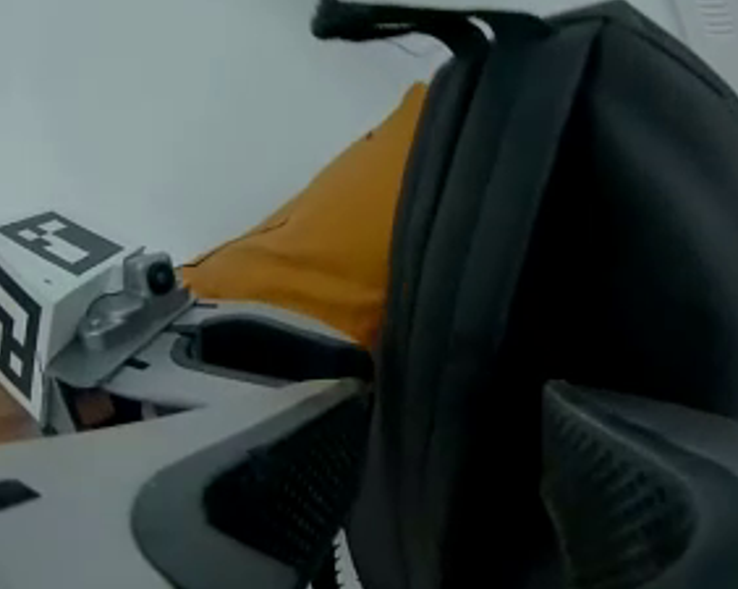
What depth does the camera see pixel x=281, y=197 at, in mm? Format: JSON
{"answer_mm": 558}
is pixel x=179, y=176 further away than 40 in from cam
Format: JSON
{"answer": false}
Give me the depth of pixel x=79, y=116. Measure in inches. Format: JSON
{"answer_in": 18.9}
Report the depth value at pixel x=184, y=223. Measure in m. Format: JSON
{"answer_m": 0.572}
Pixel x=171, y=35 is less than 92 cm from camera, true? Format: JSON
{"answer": true}
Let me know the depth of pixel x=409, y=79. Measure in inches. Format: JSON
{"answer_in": 18.8}
